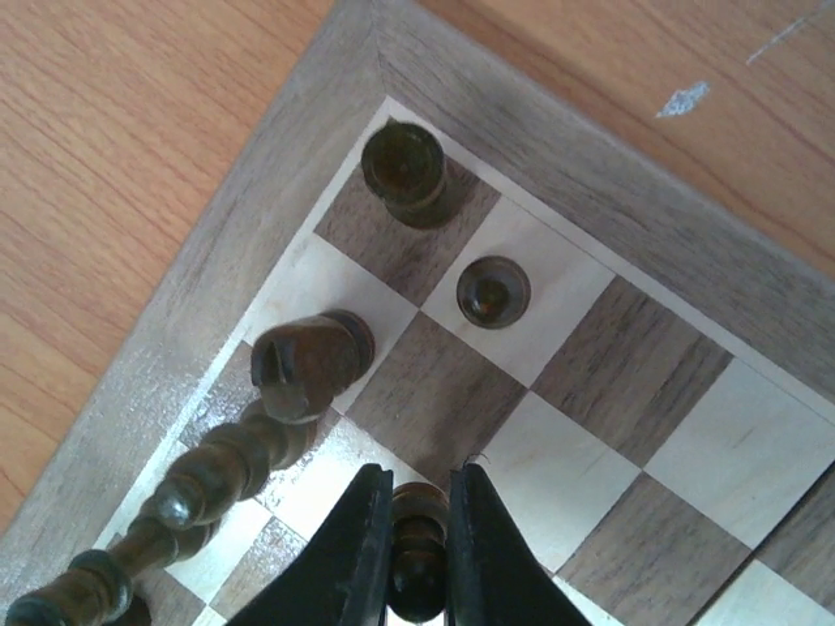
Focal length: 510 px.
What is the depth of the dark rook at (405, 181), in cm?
7.7
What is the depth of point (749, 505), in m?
0.11
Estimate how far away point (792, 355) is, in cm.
10.4
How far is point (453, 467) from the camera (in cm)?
11.5
